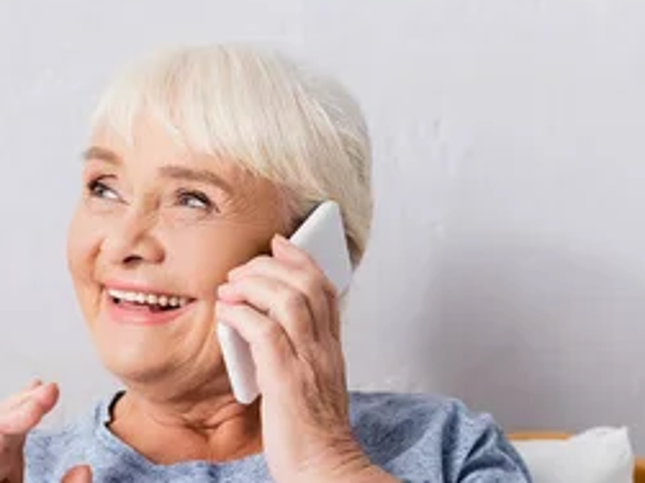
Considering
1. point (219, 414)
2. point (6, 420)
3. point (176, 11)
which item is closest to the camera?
point (6, 420)

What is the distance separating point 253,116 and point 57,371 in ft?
1.61

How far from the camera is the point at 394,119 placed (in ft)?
5.67

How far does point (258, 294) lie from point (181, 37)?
57cm

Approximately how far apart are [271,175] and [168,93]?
0.11m

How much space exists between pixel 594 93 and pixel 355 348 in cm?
40

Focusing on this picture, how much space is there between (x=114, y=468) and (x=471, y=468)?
0.99 ft

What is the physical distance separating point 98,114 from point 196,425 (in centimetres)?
28

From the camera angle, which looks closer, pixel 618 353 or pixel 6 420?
pixel 6 420

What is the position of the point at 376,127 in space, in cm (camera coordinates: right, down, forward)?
(6, -13, 173)

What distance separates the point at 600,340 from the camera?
1756 mm

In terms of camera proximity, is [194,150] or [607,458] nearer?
[194,150]

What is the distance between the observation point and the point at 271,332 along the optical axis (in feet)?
3.79

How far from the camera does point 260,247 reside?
50.2 inches

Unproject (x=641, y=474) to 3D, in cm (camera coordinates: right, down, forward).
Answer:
(33, 24, 158)

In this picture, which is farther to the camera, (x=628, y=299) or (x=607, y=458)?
(x=628, y=299)

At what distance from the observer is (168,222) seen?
4.12 ft

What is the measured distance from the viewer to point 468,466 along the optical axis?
4.26 ft

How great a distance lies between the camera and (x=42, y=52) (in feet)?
5.31

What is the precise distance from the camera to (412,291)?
1737 mm

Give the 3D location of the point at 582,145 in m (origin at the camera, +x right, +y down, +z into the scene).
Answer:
(0.29, -0.11, 1.73)

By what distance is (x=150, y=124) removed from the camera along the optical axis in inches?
50.2

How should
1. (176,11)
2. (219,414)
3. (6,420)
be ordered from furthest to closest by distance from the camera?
1. (176,11)
2. (219,414)
3. (6,420)
